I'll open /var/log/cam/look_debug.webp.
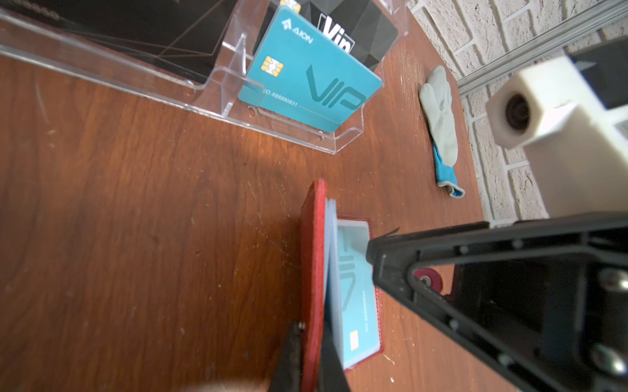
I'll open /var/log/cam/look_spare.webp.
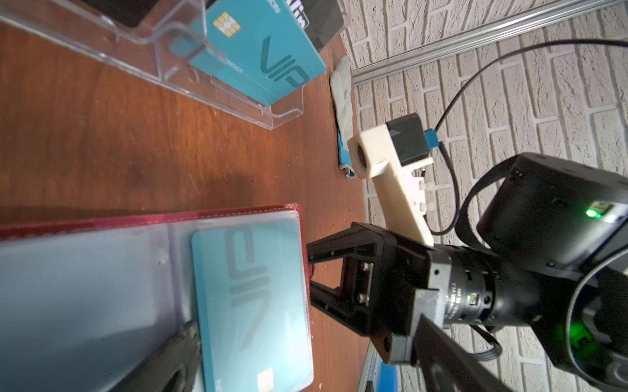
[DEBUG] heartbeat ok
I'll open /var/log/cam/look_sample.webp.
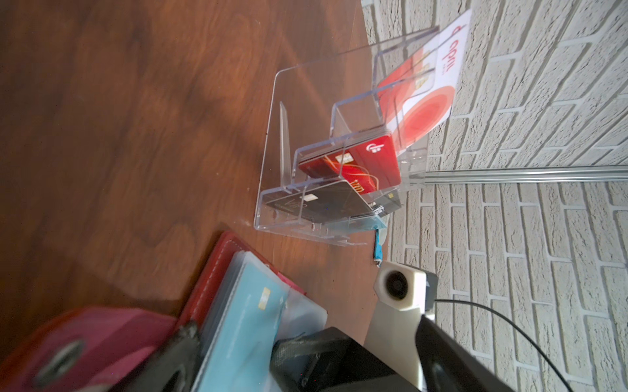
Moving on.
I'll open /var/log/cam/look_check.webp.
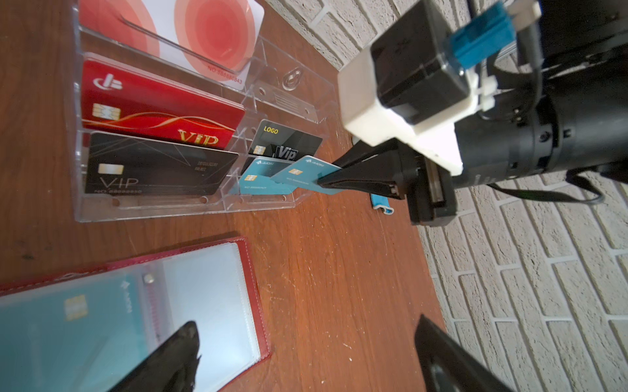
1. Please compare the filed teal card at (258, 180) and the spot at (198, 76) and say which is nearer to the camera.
the spot at (198, 76)
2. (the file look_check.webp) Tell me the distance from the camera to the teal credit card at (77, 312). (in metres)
0.121 m
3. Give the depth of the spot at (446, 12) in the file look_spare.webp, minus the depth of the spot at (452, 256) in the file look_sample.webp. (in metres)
-0.176 m
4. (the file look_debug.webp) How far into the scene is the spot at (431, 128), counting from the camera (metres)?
0.366 m
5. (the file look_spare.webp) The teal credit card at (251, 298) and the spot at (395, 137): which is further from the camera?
the spot at (395, 137)
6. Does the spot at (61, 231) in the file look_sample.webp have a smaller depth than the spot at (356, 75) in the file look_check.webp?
yes
